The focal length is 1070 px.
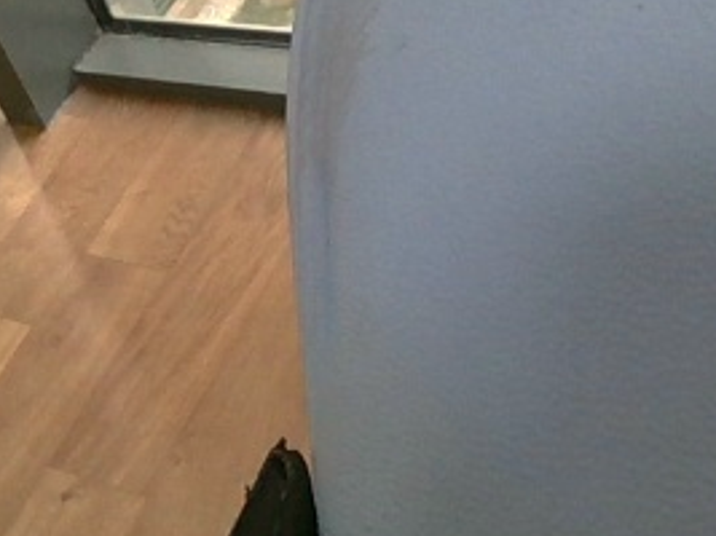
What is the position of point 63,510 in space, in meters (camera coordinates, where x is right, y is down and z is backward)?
(-0.255, 0.210, -0.903)

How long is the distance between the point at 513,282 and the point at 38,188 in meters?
1.177

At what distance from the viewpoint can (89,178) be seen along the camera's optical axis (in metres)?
1.184

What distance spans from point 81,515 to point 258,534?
2.861ft

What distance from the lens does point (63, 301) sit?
1064 millimetres

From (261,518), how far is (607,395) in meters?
0.027

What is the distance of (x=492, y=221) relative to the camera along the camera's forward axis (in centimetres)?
7.4

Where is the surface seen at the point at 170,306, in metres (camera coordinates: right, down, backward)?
(-0.184, 0.038, -1.032)

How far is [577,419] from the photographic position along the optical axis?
7.1 cm

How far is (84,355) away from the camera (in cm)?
101.3

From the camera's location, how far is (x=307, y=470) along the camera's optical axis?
0.084 m

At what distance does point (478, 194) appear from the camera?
7.5 centimetres

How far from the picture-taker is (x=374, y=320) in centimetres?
7.8

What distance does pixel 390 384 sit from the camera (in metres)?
0.077

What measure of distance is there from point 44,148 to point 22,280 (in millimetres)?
207

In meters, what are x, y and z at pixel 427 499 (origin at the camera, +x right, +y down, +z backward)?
(0.005, 0.016, -0.074)

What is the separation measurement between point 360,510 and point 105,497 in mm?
873
